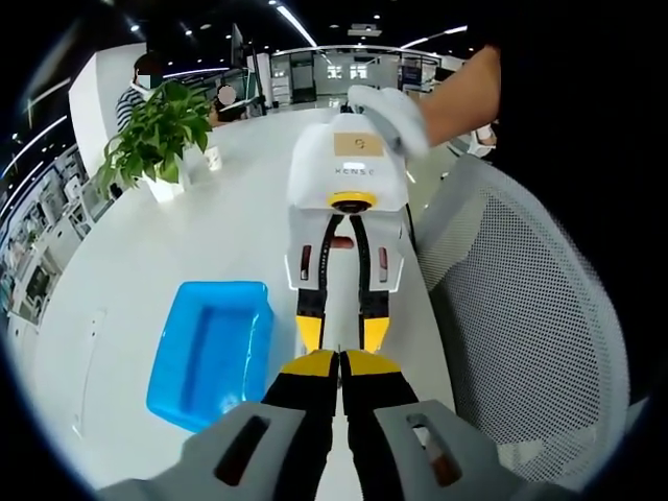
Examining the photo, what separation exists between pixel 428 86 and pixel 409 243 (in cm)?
567.6

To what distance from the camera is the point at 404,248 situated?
32.1 cm

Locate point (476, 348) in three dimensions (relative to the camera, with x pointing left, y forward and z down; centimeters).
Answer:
(-15.9, 19.7, 11.1)

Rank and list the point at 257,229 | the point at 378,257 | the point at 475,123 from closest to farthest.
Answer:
1. the point at 378,257
2. the point at 475,123
3. the point at 257,229

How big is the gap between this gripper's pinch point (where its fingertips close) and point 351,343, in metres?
0.12

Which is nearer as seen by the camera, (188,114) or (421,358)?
(421,358)

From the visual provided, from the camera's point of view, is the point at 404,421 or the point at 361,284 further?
the point at 361,284

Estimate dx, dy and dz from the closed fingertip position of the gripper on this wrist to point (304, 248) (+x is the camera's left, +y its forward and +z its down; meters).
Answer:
(0.029, 0.050, -0.060)

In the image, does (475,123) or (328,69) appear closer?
(475,123)

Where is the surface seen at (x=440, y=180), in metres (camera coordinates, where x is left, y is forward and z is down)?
(-1.101, 2.067, -0.754)

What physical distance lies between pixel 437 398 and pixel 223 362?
0.770 ft

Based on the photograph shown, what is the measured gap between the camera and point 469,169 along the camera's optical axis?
24.1cm

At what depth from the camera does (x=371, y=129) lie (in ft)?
0.34

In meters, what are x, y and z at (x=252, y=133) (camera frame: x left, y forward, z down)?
(0.437, 0.952, -0.606)

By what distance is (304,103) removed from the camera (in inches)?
189.24

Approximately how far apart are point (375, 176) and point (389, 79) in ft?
20.20

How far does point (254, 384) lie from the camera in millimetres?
162

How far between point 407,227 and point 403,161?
0.24 metres

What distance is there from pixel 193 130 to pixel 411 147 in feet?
1.84

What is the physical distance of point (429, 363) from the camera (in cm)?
19.9

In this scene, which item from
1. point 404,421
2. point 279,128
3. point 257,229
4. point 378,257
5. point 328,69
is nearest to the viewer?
point 404,421

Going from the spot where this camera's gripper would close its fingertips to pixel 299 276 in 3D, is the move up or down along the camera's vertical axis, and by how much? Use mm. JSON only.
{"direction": "up", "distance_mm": 39}

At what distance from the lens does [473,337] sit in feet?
0.68

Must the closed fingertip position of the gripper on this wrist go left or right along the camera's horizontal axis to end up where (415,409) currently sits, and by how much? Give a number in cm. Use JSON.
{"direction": "right", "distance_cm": 2.1}

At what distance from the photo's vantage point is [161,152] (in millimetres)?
372

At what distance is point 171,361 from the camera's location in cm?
17.0

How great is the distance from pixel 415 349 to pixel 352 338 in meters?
0.07
